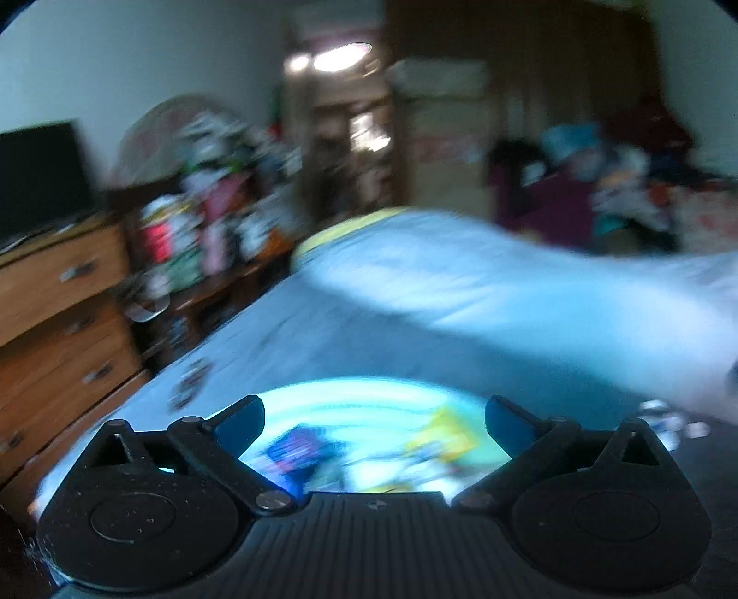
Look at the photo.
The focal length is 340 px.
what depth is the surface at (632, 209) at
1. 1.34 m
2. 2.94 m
1
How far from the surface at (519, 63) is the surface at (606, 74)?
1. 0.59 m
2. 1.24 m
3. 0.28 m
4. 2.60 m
1
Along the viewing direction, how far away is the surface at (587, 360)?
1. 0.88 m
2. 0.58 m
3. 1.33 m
2
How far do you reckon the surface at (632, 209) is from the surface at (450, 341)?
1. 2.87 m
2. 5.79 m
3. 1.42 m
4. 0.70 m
3
